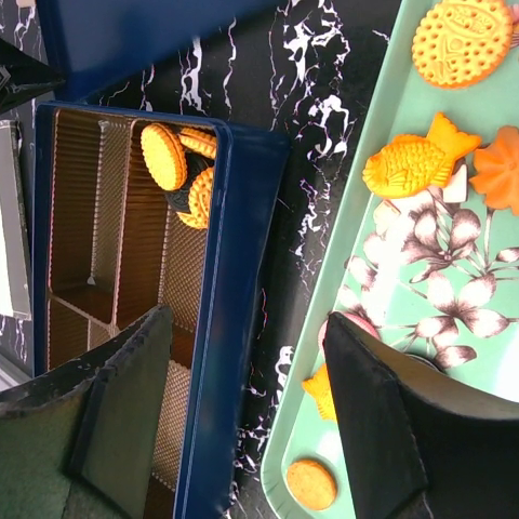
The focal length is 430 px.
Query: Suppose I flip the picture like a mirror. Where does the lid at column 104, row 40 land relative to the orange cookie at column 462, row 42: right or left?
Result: Right.
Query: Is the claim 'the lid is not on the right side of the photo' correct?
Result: Yes.
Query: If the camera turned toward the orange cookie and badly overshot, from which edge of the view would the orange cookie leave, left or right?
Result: Left.
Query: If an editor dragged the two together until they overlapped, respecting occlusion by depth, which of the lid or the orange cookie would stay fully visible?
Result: The orange cookie.
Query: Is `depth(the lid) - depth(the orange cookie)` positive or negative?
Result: Positive.
